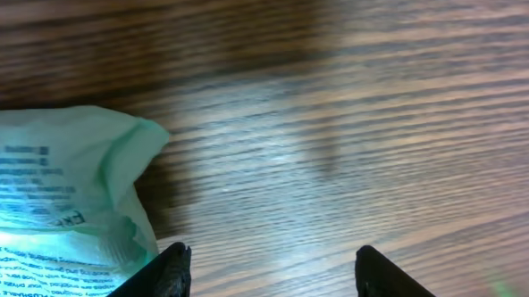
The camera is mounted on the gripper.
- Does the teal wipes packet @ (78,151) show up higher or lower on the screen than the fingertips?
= higher
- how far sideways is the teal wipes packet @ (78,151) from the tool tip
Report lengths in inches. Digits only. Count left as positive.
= +1.8
